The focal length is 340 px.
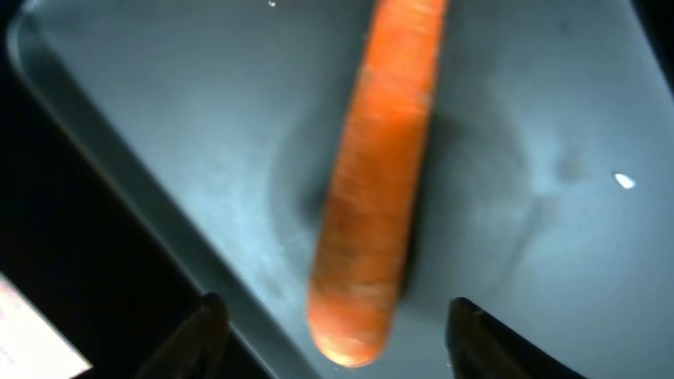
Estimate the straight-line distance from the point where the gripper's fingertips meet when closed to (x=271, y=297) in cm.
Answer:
4.4

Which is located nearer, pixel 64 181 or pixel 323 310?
pixel 323 310

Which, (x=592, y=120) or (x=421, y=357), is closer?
(x=592, y=120)

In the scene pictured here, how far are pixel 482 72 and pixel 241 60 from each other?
7.1cm

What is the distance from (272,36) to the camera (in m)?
0.10

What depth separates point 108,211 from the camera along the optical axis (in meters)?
0.13

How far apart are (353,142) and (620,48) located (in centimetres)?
7.6

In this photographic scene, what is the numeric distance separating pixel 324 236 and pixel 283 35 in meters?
0.06

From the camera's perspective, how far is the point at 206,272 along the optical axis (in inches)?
5.22

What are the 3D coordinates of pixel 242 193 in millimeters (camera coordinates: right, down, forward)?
(-33, 1, 119)

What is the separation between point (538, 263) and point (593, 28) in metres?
0.07

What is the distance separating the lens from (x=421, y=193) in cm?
10.9

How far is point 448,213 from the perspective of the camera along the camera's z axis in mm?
110

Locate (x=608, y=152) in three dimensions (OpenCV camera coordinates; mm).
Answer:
(78, -11, 97)

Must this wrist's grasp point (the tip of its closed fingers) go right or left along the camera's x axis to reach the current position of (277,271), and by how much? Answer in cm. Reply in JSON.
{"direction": "left", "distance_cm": 2.1}

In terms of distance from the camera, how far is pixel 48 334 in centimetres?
16.3

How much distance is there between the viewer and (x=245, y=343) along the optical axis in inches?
5.54

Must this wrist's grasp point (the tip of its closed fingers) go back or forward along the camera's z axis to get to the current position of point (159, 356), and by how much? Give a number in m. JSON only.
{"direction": "back", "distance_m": 0.034}

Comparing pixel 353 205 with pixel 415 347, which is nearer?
pixel 353 205

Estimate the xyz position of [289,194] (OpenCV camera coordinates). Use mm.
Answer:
(-17, 1, 116)

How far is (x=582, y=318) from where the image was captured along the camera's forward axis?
0.375 ft

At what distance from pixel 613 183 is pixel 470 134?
44 mm

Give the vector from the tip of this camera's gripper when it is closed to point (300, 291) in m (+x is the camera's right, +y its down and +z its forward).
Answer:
(-0.013, 0.004, 0.033)

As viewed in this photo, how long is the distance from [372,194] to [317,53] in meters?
0.05

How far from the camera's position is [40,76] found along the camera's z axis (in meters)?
0.12
